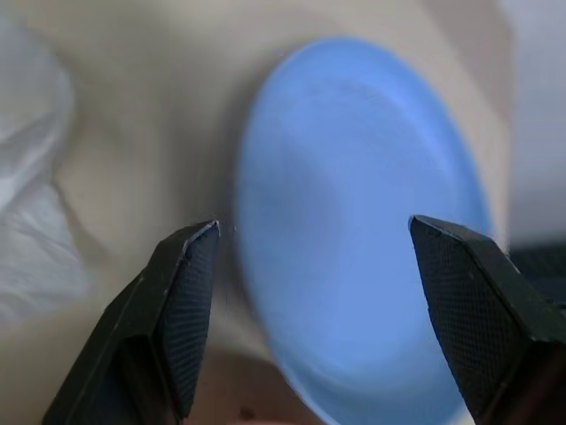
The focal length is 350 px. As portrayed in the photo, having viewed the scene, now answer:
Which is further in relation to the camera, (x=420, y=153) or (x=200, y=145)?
(x=420, y=153)

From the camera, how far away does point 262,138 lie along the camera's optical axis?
0.15 metres

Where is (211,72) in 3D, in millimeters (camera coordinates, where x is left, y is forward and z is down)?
(32, 154, -62)

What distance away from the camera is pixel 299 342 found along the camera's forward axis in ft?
0.46

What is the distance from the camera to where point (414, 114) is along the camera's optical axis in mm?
239

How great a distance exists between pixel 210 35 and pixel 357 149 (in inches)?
3.87

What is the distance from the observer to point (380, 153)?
0.701ft

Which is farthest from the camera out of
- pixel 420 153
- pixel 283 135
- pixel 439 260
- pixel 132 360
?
pixel 420 153

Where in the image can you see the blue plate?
(355, 230)

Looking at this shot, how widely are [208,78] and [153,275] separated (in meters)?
0.11

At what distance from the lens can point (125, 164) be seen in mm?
119

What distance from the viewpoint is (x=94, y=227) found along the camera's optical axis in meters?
0.10

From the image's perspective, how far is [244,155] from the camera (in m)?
0.14

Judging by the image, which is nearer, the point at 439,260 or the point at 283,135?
the point at 439,260

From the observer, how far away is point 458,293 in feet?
0.25

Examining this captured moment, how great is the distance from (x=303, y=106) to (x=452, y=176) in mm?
142

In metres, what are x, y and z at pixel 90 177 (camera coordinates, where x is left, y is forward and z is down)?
(0.060, 0.108, -0.011)

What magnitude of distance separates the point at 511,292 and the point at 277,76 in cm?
13.0
